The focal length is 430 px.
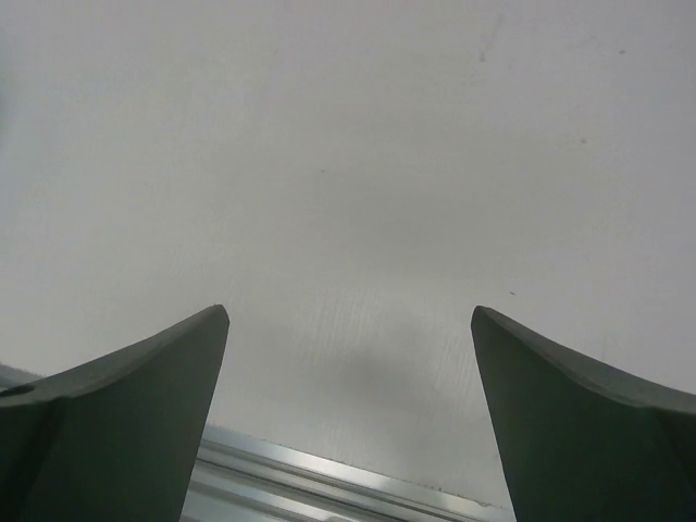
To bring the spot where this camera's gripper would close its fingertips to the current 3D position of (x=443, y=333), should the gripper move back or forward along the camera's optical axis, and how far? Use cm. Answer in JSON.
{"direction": "forward", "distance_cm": 23.2}

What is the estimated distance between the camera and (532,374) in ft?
0.328

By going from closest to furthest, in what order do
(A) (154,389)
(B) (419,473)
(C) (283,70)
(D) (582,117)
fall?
1. (A) (154,389)
2. (B) (419,473)
3. (D) (582,117)
4. (C) (283,70)

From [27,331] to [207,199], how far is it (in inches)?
8.68

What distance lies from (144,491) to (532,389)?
0.091m

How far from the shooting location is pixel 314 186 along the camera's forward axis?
0.416 metres

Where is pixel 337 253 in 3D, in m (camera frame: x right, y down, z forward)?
(-0.011, -0.012, 0.402)

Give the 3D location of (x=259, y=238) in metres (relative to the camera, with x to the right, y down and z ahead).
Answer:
(-0.087, -0.027, 0.412)

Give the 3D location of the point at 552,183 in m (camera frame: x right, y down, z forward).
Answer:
(0.192, -0.079, 0.398)

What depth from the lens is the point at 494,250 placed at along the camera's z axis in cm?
39.0

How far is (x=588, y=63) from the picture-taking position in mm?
418

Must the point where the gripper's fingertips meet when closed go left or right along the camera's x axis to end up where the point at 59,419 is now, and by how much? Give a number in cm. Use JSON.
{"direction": "left", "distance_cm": 4.3}

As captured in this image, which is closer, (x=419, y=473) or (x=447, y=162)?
(x=419, y=473)

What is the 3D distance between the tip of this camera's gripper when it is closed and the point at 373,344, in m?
0.242

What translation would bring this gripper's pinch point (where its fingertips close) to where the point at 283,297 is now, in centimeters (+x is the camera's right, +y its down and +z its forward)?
(-6.1, 1.1, 25.0)

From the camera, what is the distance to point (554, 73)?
41.9cm

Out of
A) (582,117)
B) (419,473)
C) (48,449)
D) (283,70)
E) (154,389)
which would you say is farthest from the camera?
(283,70)

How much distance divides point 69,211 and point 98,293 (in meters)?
0.095

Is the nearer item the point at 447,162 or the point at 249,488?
the point at 249,488

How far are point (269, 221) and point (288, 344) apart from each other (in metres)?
0.120

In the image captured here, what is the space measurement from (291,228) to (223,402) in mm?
174

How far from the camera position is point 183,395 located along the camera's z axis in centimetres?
11.2

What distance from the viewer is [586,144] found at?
0.402 m

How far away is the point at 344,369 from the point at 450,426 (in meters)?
0.105

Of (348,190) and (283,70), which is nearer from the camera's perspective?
(348,190)

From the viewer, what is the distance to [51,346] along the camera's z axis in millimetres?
412

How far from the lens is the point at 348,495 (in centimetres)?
36.5
